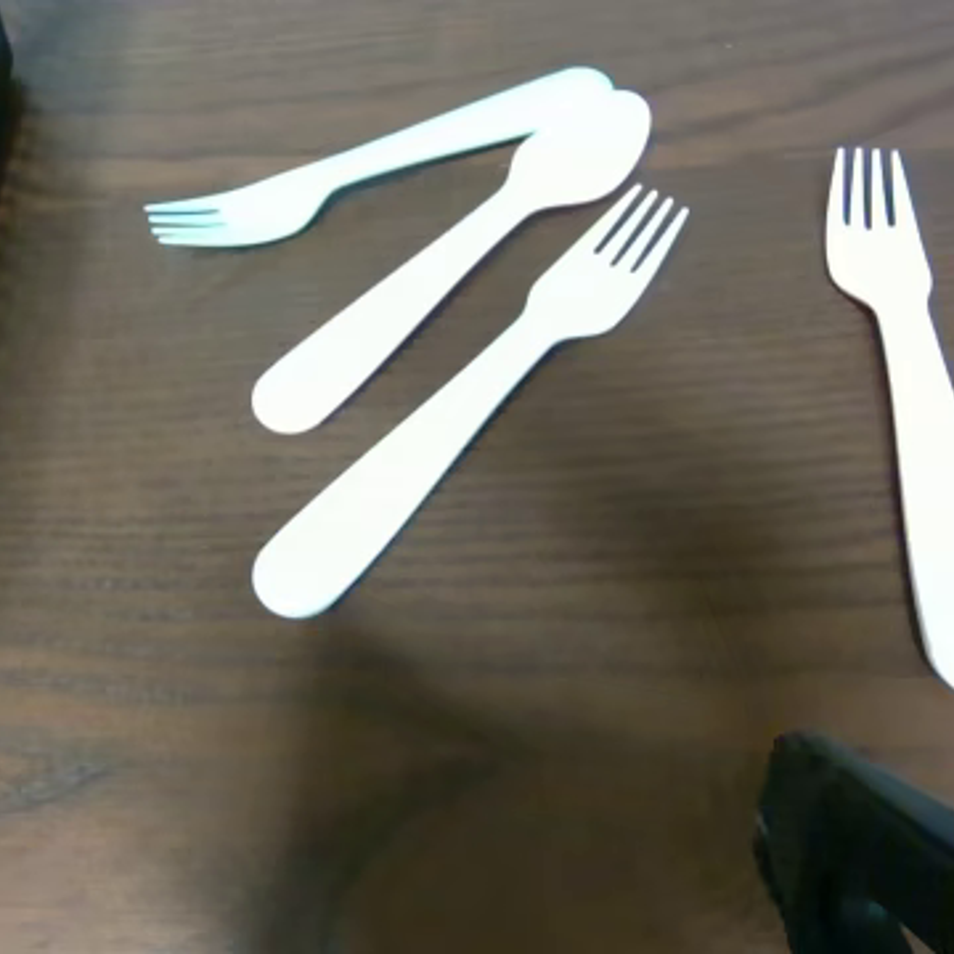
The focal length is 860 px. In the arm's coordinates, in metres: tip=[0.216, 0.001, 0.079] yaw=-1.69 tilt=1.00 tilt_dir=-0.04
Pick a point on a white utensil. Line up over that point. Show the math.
White utensil: pixel (327, 544)
Going straight down, the gripper lands at: (406, 891)
Gap right in the picture ≈ -0.017 m
Gap up in the picture ≈ 0.078 m
Picture right, in the arm's axes = (cos(yaw), sin(yaw)) = (cos(-1.69), sin(-1.69)) = (-0.119, -0.993)
Picture up, in the arm's axes = (-sin(yaw), cos(yaw)) = (0.993, -0.119)
Move = gap right × picture right + gap up × picture up = -0.017 × (-0.119, -0.993) + 0.078 × (0.993, -0.119) = (0.079, 0.008) m
Goal = tip + move = (0.216, 0.001) + (0.079, 0.008) = (0.295, 0.009) m
Length of the move = √(0.079² + 0.008²) = 0.079 m
Lined up before moving (within 0.02 m)? 0.079 ≥ 0.02, so no
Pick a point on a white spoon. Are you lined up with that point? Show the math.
White spoon: pixel (576, 160)
Going straight down, the gripper lands at: (406, 891)
Gap right in the picture ≈ 0.059 m
Gap up in the picture ≈ 0.211 m
Picture right, in the arm's axes = (cos(yaw), sin(yaw)) = (cos(-1.69), sin(-1.69)) = (-0.119, -0.993)
Picture up, in the arm's axes = (-sin(yaw), cos(yaw)) = (0.993, -0.119)
Move = gap right × picture right + gap up × picture up = 0.059 × (-0.119, -0.993) + 0.211 × (0.993, -0.119) = (0.203, -0.084) m
Goal = tip + move = (0.216, 0.001) + (0.203, -0.084) = (0.419, -0.083) m
Length of the move = √(0.203² + (-0.084)²) = 0.220 m
Lined up (within 0.02 m)? 0.220 ≥ 0.02, so no
